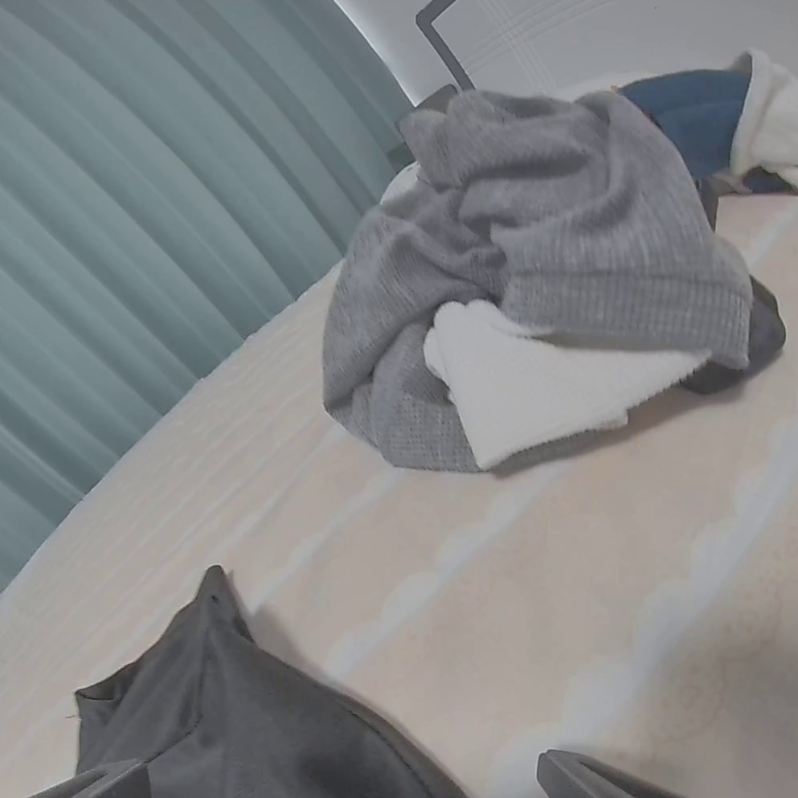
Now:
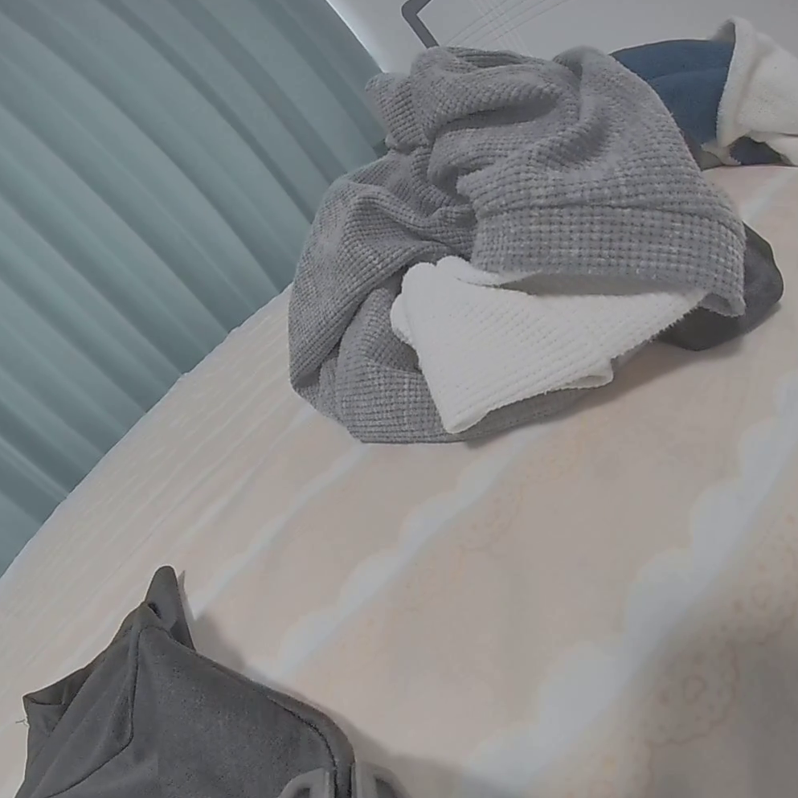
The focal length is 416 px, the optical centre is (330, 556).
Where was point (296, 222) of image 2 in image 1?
[311, 229]
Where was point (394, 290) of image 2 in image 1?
[427, 325]
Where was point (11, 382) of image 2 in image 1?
[28, 384]
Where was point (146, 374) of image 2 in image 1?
[162, 380]
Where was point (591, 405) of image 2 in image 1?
[608, 444]
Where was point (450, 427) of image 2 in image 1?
[482, 463]
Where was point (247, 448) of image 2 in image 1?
[278, 463]
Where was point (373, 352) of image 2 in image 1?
[408, 386]
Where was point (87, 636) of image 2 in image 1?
[121, 641]
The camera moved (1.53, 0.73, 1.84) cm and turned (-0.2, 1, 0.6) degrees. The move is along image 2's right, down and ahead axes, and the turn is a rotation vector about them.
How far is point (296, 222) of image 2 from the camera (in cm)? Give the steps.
Match in image 1: (311, 229)
Lens distortion: too large to triangulate
Estimated depth ≈ 103.7 cm
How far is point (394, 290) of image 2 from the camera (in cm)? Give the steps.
Match in image 1: (427, 325)
Lens distortion: too large to triangulate
Estimated depth ≈ 18.6 cm
